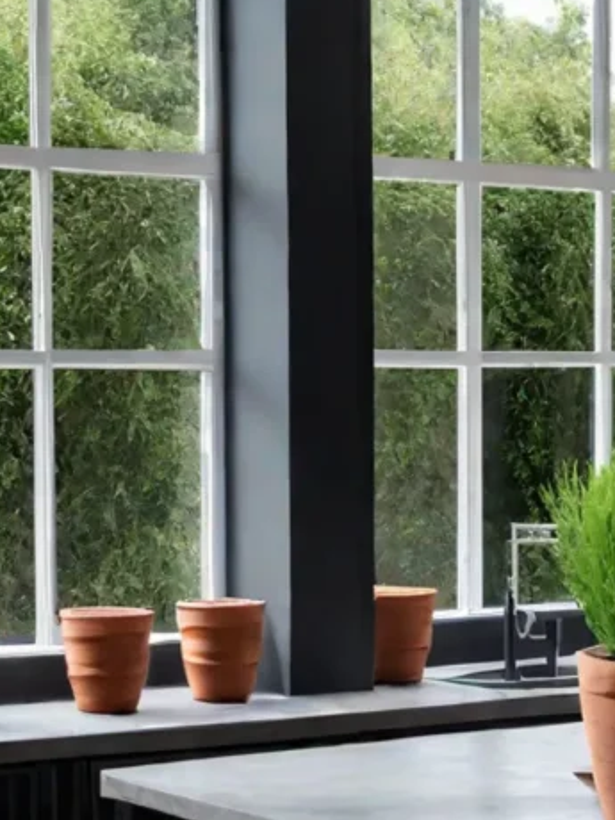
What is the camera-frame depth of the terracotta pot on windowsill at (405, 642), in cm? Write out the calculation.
Edges: (404, 586), (404, 685)
Physical size parallel to the image plane ~ 23.1 cm
Size in the image = 685 - 586 = 99 px
Focal length ~ 2280 px
Depth = focal length * physical size / size in the image = 2280 * 23.1 / 99 = 532.0 cm
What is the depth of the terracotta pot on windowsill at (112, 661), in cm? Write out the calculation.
Edges: (107, 606), (107, 715)
Physical size parallel to the image plane ~ 23.1 cm
Size in the image = 715 - 606 = 109 px
Depth = focal length * physical size / size in the image = 2280 * 23.1 / 109 = 483.2 cm
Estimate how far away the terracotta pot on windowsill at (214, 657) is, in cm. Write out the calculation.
Edges: (221, 598), (221, 704)
Physical size parallel to the image plane ~ 23.1 cm
Size in the image = 704 - 598 = 106 px
Depth = focal length * physical size / size in the image = 2280 * 23.1 / 106 = 496.9 cm
